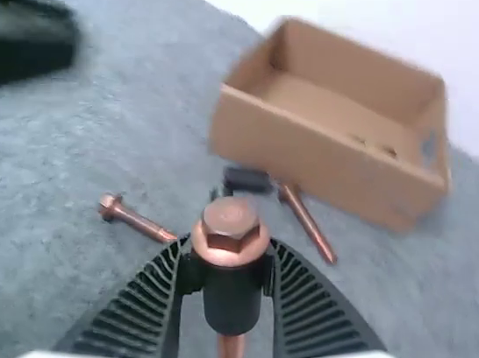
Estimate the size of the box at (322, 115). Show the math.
Real span ≈ 19.5 cm
Opposite edges: (228, 76), (448, 167)
Apparent span = √((448 - 228)² + (167 - 76)²) = 238 px
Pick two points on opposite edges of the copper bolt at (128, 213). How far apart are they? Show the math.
Real span ≈ 4.6 cm
Opposite edges: (100, 202), (164, 228)
Apparent span = √((164 - 100)² + (228 - 202)²) = 69 px
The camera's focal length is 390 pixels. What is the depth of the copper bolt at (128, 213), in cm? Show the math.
Distance = focal length × real span / apparent span = 390 × 4.6 / 69 = 26.0 cm
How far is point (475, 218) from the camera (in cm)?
38.0
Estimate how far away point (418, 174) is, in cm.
29.1
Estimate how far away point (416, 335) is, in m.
0.275
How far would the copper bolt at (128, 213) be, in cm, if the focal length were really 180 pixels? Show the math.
Distance = focal length × real span / apparent span = 180 × 4.6 / 69 = 12.0 cm
